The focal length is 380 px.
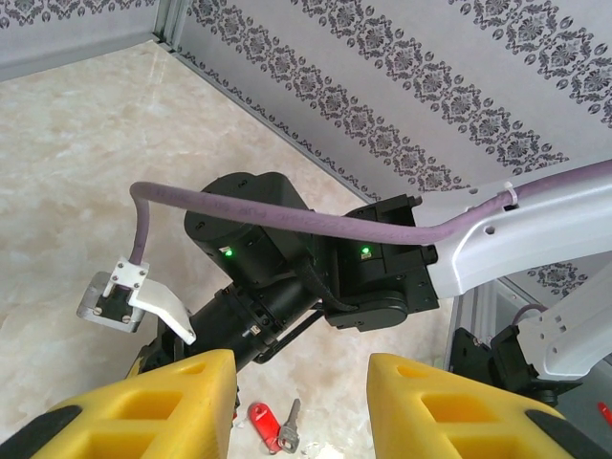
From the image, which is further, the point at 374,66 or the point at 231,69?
the point at 231,69

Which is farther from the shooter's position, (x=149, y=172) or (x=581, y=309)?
(x=149, y=172)

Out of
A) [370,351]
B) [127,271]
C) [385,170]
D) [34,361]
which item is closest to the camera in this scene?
[127,271]

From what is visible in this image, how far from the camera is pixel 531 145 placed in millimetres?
608

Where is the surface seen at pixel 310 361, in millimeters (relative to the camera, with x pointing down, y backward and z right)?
(153, -444, 13)

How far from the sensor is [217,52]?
742 millimetres

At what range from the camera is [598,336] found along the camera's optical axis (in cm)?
37.6

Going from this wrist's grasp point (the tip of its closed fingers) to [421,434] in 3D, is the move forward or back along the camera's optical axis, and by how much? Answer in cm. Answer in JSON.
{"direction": "back", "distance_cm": 3.5}

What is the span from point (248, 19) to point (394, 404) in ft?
2.468

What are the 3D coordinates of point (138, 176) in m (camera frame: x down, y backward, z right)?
(-0.073, -0.488, -0.210)

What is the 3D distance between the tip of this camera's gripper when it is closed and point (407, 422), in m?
0.035

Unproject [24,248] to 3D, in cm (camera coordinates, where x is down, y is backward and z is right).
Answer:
(1.5, -37.1, -27.5)

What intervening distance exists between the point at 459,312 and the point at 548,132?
32.0 centimetres

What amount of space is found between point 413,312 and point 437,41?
0.491 m

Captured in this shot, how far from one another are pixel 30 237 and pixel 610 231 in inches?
19.18

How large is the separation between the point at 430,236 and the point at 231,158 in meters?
0.441

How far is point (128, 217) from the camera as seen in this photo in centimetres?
44.6

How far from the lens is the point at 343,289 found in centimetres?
26.4

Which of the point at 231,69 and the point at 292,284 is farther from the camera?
the point at 231,69

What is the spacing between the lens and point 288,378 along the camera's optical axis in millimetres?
419

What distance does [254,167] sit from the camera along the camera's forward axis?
1.983 ft

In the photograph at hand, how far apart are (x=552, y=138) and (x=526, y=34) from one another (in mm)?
164

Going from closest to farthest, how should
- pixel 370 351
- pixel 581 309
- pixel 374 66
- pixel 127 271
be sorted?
pixel 127 271 → pixel 581 309 → pixel 370 351 → pixel 374 66

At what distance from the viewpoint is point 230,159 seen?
23.27 inches

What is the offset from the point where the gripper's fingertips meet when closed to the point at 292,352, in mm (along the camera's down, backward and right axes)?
(106, -347, -10)

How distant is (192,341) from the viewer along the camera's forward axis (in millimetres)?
269

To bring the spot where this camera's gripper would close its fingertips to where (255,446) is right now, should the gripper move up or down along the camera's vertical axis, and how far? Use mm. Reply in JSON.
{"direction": "down", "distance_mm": 173}
